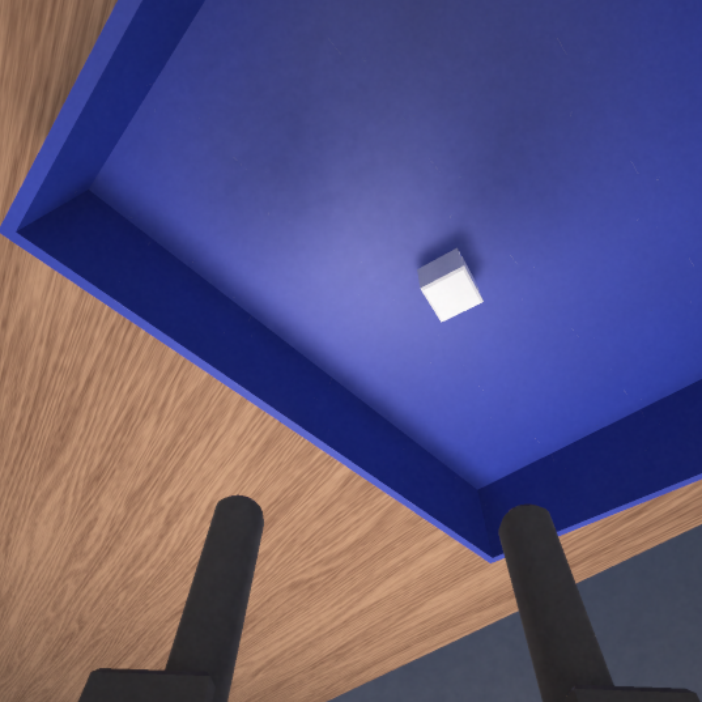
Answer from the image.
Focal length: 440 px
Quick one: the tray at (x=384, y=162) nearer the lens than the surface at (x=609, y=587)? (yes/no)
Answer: Yes
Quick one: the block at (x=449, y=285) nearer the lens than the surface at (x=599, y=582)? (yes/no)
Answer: Yes
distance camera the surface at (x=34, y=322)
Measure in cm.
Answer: 23.1 centimeters
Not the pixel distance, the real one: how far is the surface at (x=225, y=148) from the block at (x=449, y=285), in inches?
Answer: 4.1 inches
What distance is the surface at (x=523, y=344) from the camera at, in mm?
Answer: 223 millimeters
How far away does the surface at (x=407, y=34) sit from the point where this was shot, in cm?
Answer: 14.9 centimeters
